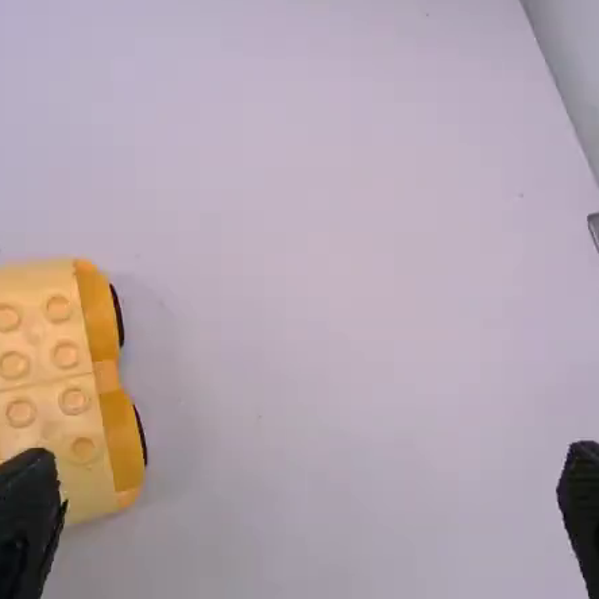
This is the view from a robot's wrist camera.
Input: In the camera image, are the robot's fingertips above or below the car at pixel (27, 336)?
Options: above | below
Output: below
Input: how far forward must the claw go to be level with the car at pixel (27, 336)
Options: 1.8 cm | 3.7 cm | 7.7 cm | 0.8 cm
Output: 7.7 cm
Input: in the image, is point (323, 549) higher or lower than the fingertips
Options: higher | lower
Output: lower
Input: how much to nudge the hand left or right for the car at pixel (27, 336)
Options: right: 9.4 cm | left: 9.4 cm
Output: left: 9.4 cm
